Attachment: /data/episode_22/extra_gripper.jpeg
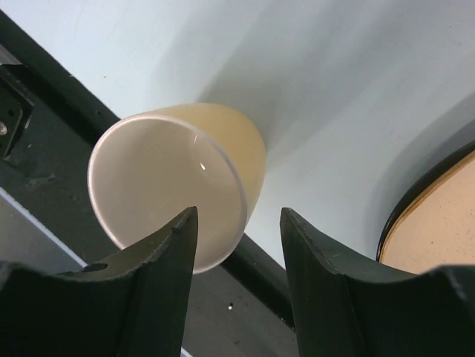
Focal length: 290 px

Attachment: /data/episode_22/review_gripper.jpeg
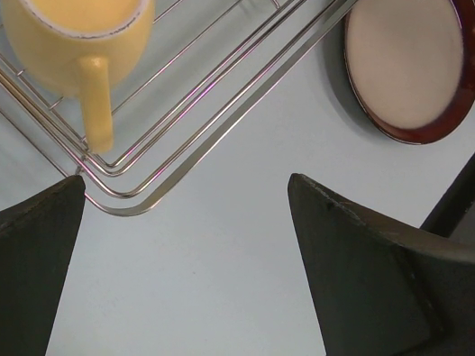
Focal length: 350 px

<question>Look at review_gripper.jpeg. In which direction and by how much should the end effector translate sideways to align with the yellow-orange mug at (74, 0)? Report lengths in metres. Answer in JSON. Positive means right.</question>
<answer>{"right_m": -0.047}</answer>
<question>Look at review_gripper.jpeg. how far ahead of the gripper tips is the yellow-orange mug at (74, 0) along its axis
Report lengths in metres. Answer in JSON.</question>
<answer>{"result_m": 0.061}</answer>
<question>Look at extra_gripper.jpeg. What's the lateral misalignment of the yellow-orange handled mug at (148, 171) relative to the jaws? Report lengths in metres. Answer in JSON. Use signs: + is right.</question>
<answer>{"right_m": -0.053}</answer>
